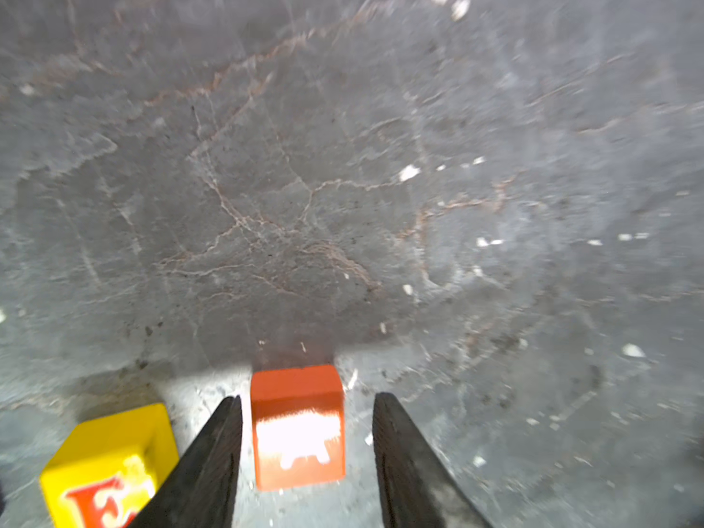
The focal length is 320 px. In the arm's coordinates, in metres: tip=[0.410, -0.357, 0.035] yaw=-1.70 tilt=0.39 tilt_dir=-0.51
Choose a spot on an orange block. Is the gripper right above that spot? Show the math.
Orange block: pixel (297, 424)
Where the gripper would land: (306, 408)
Offset right in the picture ≈ -0.002 m
Offset up in the picture ≈ -0.005 m
Picture right, in the arm's axes = (cos(yaw), sin(yaw)) = (cos(-1.70), sin(-1.70)) = (-0.129, -0.992)
Picture up, in the arm's axes = (-sin(yaw), cos(yaw)) = (0.992, -0.129)
Move = offset right × picture right + offset up × picture up = -0.002 × (-0.129, -0.992) + (-0.005) × (0.992, -0.129) = (-0.005, 0.003) m
Target = tip + move = (0.410, -0.357) + (-0.005, 0.003) = (0.405, -0.354) m
Distance to move = √((-0.005)² + 0.003²) = 0.006 m
Lined up (within 0.02 m)? 0.006 < 0.02, so yes
